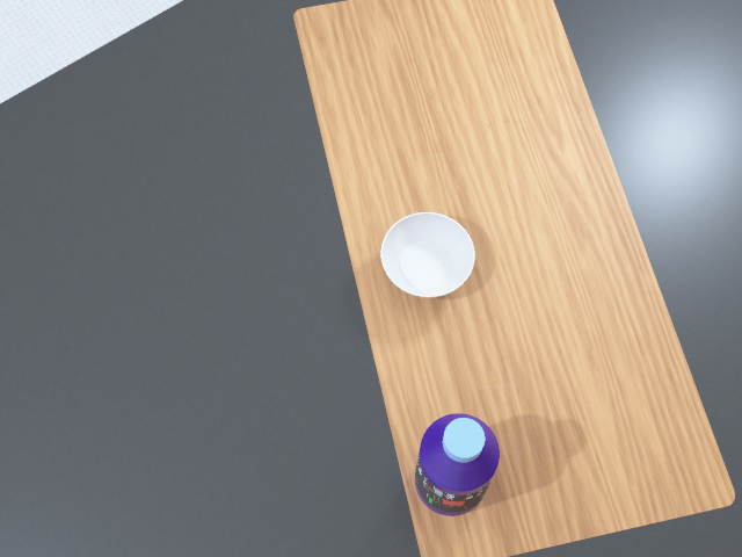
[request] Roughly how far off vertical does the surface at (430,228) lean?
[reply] 38°.
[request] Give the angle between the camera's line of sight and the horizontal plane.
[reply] 66°.
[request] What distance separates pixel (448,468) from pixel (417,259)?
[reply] 24.0 cm.
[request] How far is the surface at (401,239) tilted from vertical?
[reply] 41°.
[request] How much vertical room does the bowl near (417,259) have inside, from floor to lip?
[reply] 2.4 cm.
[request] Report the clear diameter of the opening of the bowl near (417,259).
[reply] 8.1 cm.
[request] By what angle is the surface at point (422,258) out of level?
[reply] 0°.
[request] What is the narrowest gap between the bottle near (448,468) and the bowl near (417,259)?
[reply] 12.4 cm.
